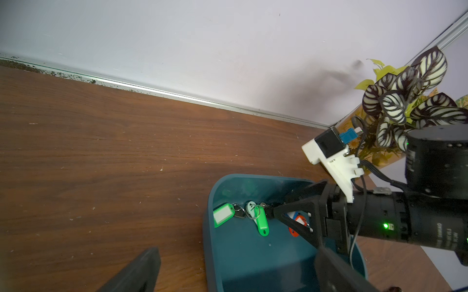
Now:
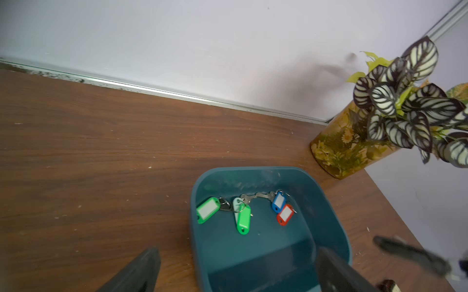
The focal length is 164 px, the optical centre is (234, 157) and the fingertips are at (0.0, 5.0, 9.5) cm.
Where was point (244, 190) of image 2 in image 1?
[259, 197]
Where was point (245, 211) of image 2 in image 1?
[262, 215]
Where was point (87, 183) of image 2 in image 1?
[100, 185]
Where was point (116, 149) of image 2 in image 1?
[128, 150]
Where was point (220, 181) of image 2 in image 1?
[235, 187]
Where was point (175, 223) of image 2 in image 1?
[187, 227]
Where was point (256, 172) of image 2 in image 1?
[270, 181]
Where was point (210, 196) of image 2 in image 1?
[225, 201]
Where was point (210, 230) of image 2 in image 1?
[224, 235]
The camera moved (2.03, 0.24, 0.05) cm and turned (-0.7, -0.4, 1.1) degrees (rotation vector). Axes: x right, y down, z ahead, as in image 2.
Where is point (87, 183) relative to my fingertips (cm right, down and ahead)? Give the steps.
Same point in image 1: (100, 185)
Lens distortion: small
With the camera's turn undone = (100, 185) rotated by (0.7, 0.4, -1.1) degrees = (103, 185)
Shift in x = 103 - 87 = 16 px
Pixels from centre = 103 - 234 = -131 px
Depth = (focal length * move right - pixels from centre * move ahead) / shift = (164 * 2.03 - (-131) * 0.05) / 16 = (332.92 - (-6.55)) / 16 = 339.47 / 16 = 21.2 cm
Right of the camera ~ -19.0 cm
Down from the camera ~ 3.1 cm
From the fingertips = (right, down, depth) - fingertips = (-19.0, 3.1, 21.2) - (0.0, 5.0, 9.5) = (-19.0, -1.9, 11.7) cm
If I closed now, would that point be between the fingertips? no
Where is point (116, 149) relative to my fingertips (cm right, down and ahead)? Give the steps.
Same point in image 1: (128, 150)
Lens distortion: small
With the camera's turn undone = (128, 150) rotated by (0.7, 0.4, -1.1) degrees = (129, 150)
Shift in x = 129 - 116 = 13 px
Pixels from centre = 129 - 234 = -105 px
Depth = (focal length * move right - pixels from centre * move ahead) / shift = (164 * 2.03 - (-105) * 0.05) / 13 = (332.92 - (-5.25)) / 13 = 338.17 / 13 = 26.0 cm
Right of the camera = (x - centre x) * depth / focal length = (116 - 234) * 26.0 / 164 = -18.7 cm
Down from the camera = (y - centre y) * depth / focal length = (149 - 157) * 26.0 / 164 = -1.3 cm
From the fingertips = (right, down, depth) - fingertips = (-18.7, -1.3, 26.0) - (0.0, 5.0, 9.5) = (-18.7, -6.3, 16.5) cm
If I closed now, would that point be between the fingertips? no
